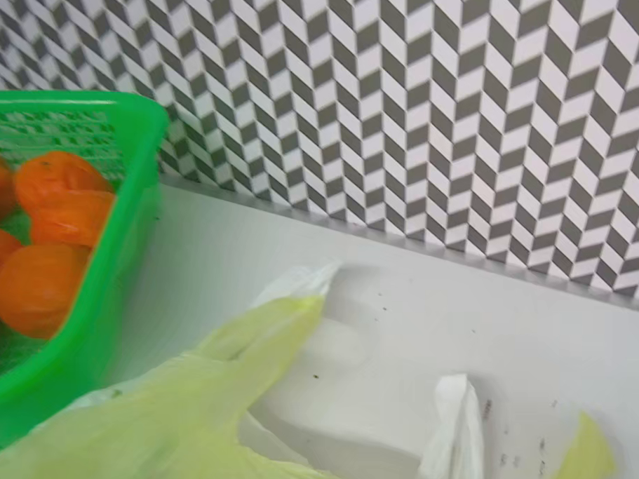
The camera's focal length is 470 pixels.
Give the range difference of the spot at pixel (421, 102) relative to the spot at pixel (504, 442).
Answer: Around 9.6cm.
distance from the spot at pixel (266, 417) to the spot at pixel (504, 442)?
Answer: Around 19.1cm.
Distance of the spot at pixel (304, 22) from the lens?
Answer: Around 46.4cm.
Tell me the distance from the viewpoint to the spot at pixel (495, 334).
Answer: Around 42.7cm.
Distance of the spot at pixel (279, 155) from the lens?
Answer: Around 56.6cm.
